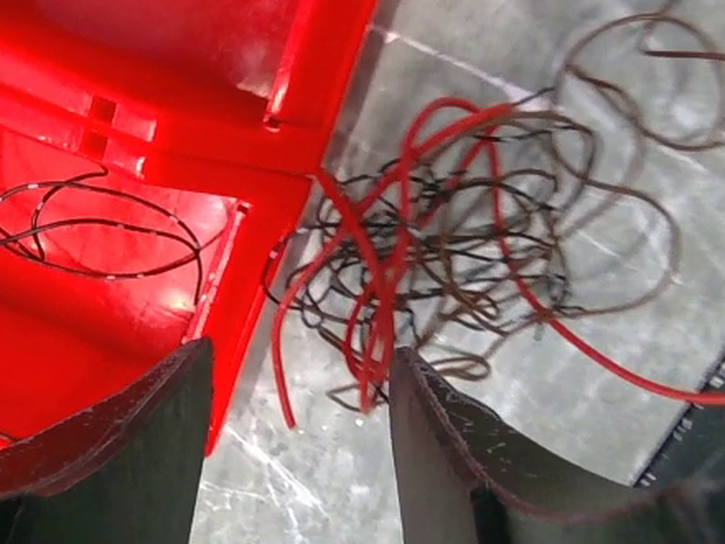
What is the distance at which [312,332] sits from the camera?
0.270m

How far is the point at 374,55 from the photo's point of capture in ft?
0.778

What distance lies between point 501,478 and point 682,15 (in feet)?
0.696

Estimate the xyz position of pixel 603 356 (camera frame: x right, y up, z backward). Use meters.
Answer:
(0.097, -0.034, -0.265)

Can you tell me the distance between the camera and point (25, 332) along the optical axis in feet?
0.844

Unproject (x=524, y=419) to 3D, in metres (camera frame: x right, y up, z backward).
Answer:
(0.068, -0.062, -0.275)

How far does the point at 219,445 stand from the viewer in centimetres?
28.8

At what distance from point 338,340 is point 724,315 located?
0.152m

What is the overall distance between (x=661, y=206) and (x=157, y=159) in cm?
18.3

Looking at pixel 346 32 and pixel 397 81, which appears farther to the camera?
pixel 397 81

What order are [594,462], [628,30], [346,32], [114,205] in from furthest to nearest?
[594,462] > [114,205] > [628,30] > [346,32]

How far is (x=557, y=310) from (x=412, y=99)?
101mm

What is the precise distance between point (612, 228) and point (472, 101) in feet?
0.237

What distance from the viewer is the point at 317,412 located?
280 millimetres

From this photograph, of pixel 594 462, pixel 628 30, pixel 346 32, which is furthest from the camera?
pixel 594 462

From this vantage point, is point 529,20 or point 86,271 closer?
point 529,20

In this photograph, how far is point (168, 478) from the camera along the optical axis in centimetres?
10.7

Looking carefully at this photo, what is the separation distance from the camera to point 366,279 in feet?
0.854

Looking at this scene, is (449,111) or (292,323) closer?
(449,111)

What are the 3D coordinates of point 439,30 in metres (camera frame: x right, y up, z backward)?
(0.027, 0.087, -0.234)

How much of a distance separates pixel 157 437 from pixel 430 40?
7.21 inches

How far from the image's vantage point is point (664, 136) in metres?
0.240

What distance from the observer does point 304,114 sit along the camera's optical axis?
0.670 ft
